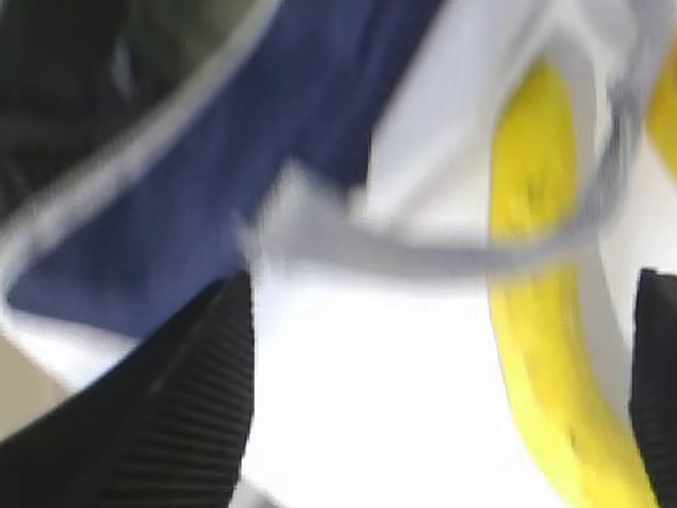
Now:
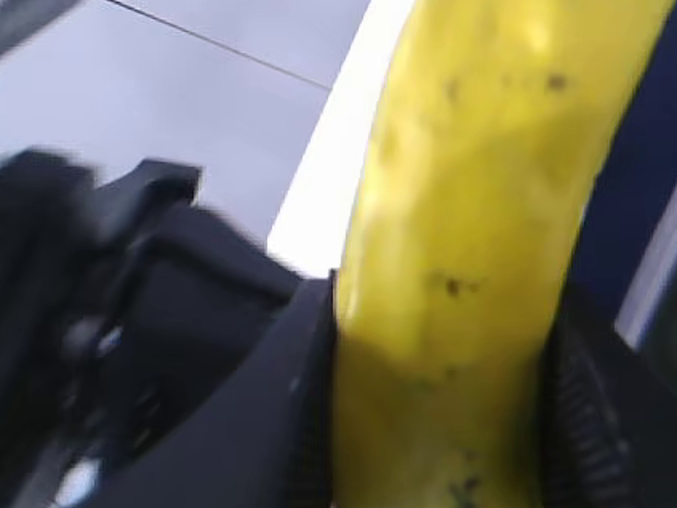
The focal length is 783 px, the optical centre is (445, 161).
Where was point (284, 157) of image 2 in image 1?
out of view
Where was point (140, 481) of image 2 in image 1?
on the gripper
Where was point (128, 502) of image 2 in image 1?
on the gripper
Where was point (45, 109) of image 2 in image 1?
out of view
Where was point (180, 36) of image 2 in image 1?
out of view
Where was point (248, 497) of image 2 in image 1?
on the gripper
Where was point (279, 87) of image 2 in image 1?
out of view
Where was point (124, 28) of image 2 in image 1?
out of view
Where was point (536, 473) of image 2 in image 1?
on the gripper
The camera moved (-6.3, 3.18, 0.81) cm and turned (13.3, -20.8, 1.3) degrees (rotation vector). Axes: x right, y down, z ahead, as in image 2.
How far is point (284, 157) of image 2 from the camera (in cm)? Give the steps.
Same point in image 1: out of view, so can't triangulate
Estimated depth ~ 101.7 cm
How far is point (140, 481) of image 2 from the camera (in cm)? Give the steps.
Same point in image 1: it moves with the camera, so can't triangulate
Estimated depth ~ 6.9 cm
